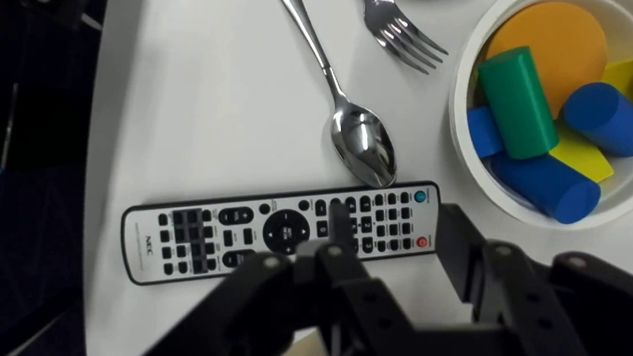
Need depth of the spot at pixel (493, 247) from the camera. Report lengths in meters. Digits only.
0.129
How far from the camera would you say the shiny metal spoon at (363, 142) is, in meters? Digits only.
0.270
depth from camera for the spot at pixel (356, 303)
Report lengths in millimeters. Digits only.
94
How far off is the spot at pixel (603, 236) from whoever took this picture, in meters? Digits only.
0.326
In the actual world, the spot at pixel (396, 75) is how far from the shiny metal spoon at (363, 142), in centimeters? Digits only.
6.0
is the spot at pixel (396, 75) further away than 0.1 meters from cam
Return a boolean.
True
